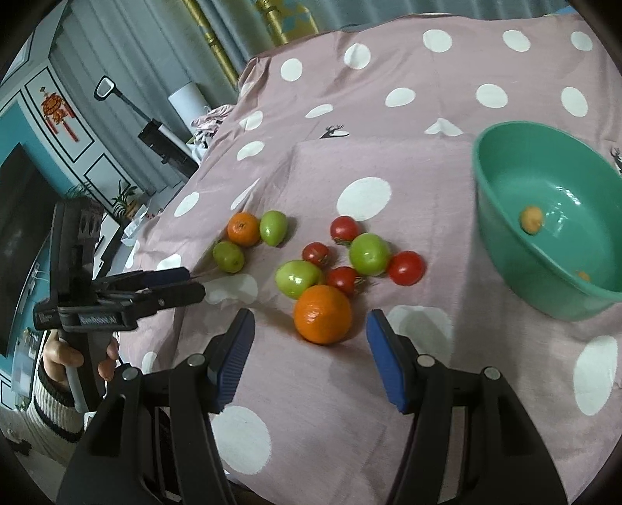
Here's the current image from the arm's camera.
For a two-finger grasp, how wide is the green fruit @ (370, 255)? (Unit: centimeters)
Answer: 3.4 centimeters
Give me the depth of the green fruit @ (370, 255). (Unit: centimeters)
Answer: 18.1 centimeters
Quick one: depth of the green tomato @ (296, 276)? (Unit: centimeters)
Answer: 20.9 centimeters
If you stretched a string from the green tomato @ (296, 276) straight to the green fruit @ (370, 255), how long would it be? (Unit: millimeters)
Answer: 67 millimeters
